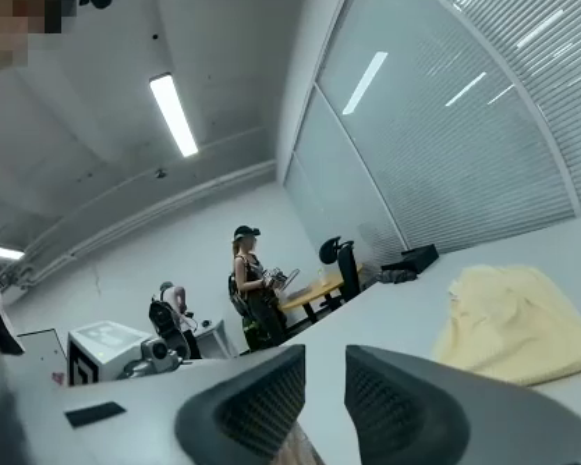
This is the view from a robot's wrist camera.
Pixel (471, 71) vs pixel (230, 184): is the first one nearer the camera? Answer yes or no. yes
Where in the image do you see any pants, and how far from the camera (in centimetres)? (517, 326), 22.1 cm
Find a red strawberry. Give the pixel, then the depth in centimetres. not visible
